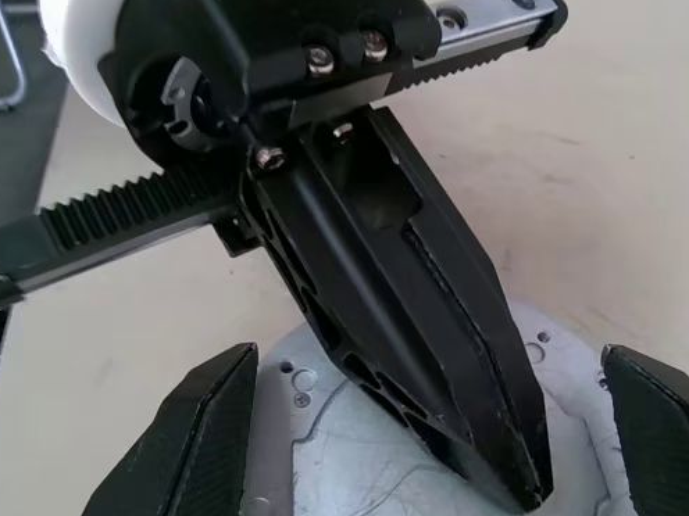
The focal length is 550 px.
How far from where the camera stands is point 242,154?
0.093 metres

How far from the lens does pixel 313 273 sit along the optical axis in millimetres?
87

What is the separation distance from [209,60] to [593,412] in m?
0.093

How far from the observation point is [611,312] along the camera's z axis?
15.8 centimetres

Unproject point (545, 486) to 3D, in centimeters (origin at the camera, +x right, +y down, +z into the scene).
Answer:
(3.3, 3.7, 8.5)

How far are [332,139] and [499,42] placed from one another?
40 mm

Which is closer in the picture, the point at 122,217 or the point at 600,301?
the point at 122,217

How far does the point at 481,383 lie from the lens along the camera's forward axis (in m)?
0.081

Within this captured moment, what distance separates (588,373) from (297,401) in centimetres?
5.9

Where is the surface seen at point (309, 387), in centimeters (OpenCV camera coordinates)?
(-0.7, 2.6, 10.9)

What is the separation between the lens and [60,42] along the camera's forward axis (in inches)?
3.97

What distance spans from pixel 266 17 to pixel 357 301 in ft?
0.143

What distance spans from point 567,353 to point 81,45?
111 mm

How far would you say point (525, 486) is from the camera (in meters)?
0.084

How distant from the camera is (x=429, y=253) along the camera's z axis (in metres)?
0.087

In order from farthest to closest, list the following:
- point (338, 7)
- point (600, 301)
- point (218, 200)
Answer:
point (600, 301) > point (218, 200) > point (338, 7)

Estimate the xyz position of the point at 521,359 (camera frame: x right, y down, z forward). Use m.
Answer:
(0.028, 0.016, 0.085)

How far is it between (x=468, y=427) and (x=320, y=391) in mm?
37

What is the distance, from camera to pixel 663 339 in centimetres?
15.2

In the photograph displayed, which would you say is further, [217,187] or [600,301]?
[600,301]

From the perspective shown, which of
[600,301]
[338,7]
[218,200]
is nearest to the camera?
[338,7]

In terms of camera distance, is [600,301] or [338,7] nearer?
[338,7]

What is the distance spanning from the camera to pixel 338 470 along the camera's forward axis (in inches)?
3.89
